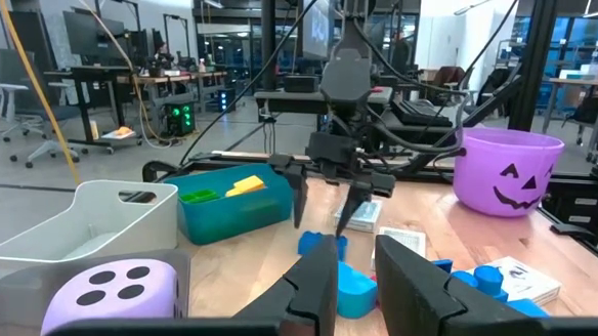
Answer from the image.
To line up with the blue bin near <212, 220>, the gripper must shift left.
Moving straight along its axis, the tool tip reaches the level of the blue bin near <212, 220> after 31 cm.
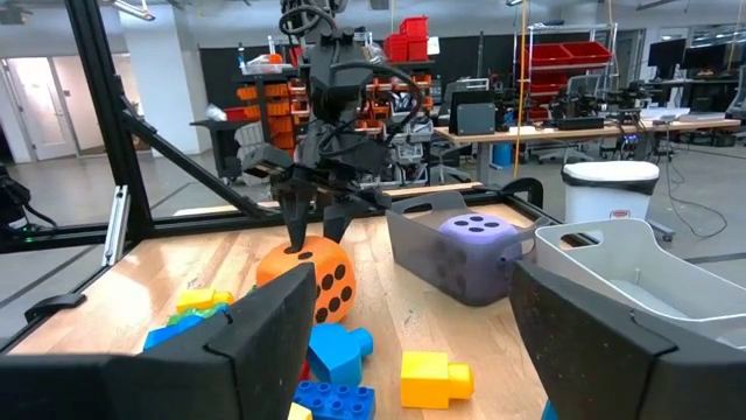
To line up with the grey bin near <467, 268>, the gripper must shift right.
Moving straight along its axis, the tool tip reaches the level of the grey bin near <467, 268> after 28 cm.
